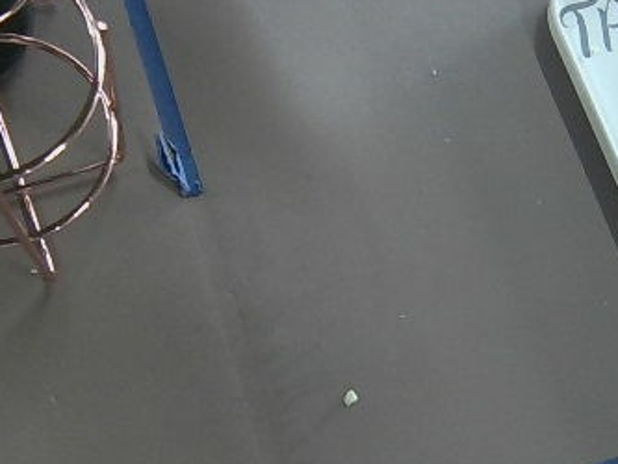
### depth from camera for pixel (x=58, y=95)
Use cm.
40.4 cm

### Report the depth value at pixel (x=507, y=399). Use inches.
15.4 in

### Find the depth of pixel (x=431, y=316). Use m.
0.398 m

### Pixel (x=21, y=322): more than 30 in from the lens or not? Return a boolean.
false

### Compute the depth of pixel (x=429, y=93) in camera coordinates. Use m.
0.436 m

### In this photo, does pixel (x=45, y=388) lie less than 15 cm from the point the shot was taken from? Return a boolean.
false

